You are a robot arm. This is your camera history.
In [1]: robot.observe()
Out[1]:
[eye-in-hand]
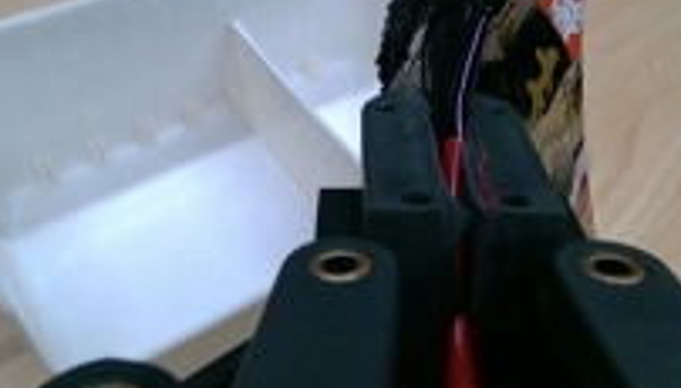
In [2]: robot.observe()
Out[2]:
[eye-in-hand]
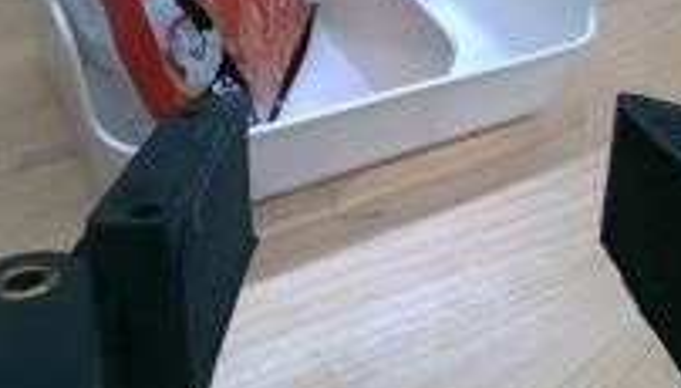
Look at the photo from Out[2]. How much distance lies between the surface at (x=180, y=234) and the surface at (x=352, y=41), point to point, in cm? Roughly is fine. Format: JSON {"estimate_cm": 28}
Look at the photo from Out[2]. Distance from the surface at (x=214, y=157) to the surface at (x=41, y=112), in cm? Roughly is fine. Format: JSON {"estimate_cm": 24}
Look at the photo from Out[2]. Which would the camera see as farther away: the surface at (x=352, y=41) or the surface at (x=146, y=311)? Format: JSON {"estimate": "surface at (x=352, y=41)"}
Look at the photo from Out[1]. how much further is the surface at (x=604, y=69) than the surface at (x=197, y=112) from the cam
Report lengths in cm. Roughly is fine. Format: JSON {"estimate_cm": 9}
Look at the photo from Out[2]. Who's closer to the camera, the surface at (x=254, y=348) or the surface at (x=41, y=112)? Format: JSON {"estimate": "surface at (x=254, y=348)"}
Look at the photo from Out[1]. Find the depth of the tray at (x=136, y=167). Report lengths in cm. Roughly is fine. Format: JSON {"estimate_cm": 35}
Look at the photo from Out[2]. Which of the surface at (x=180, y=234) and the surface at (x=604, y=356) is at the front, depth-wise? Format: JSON {"estimate": "surface at (x=180, y=234)"}
